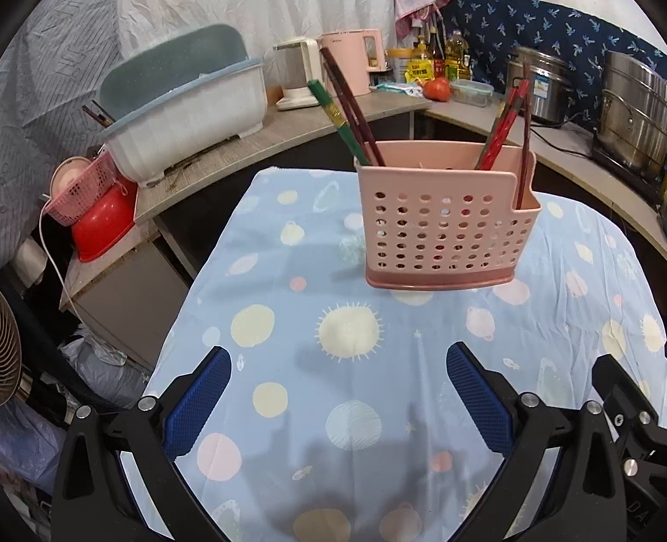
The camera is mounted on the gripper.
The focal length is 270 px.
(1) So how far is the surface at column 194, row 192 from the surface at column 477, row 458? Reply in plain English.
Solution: That's roughly 22.5 inches.
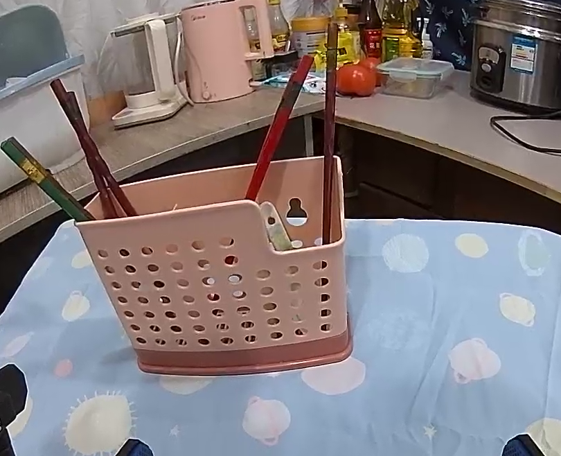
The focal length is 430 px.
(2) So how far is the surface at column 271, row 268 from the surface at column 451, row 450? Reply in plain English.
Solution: That's roughly 6.7 inches.
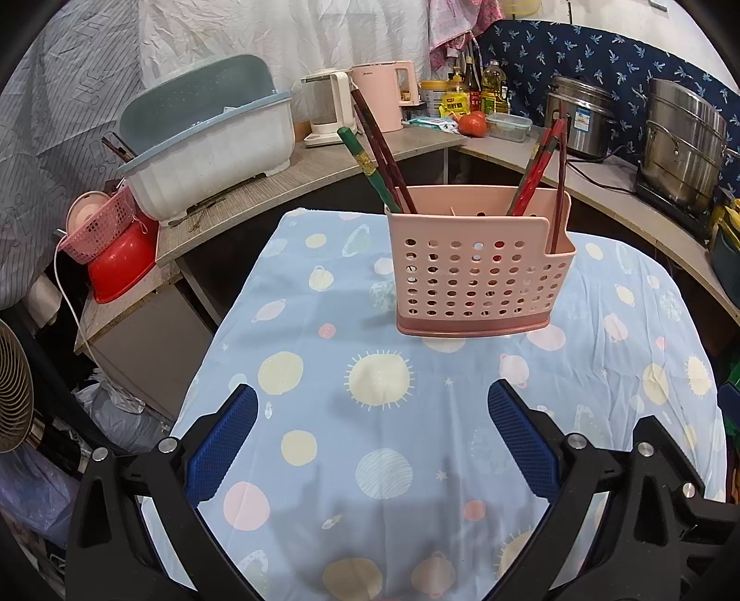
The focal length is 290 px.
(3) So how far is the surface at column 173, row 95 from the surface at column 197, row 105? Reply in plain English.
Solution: That's roughly 3.4 inches.
